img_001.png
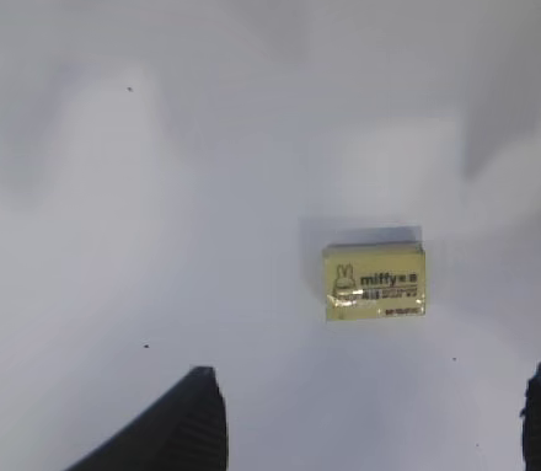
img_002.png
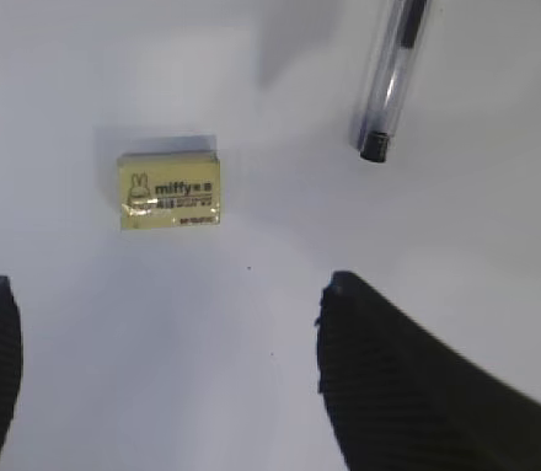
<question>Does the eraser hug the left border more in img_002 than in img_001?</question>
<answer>Yes</answer>
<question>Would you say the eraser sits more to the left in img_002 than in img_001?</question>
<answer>Yes</answer>
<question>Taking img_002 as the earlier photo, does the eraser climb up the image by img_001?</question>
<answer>No</answer>
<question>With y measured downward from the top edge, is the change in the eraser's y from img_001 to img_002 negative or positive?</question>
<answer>Negative</answer>
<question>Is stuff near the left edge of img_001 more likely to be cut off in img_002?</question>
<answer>Yes</answer>
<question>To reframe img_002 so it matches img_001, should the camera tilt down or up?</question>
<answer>Up</answer>
